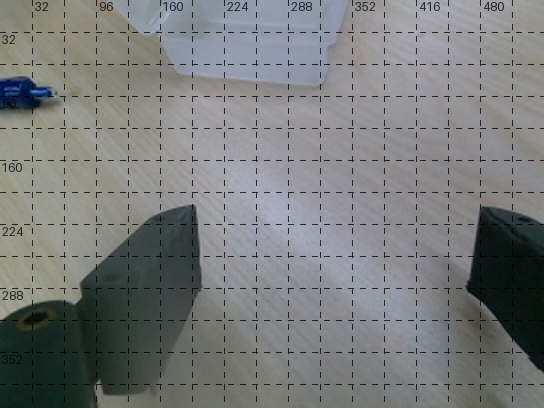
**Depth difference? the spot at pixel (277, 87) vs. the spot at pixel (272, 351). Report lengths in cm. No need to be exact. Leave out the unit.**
6

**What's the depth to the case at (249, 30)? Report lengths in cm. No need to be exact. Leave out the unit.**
19

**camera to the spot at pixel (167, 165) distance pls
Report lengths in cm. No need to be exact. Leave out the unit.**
15

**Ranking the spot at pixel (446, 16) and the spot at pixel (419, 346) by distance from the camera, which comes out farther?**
spot at pixel (446, 16)

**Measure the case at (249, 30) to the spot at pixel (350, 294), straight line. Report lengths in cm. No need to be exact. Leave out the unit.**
14

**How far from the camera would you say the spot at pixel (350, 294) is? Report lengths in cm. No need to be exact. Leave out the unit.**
11

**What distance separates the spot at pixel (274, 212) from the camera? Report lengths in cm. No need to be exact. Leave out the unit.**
13

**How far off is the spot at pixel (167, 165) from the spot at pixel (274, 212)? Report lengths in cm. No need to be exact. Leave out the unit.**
5

